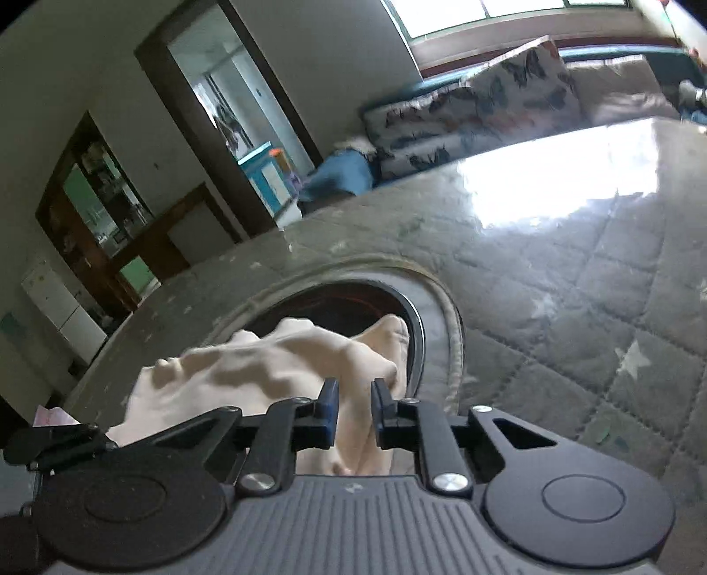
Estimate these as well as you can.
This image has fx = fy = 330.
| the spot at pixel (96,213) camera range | 3.70 m |
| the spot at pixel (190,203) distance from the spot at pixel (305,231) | 2.08 m |
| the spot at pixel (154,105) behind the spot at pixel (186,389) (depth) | 1.56 m |
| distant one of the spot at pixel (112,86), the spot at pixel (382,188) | The spot at pixel (112,86) |
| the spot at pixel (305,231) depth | 0.50 m |
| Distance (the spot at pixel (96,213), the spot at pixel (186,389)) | 5.26 m |
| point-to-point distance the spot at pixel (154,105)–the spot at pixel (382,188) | 2.49 m |
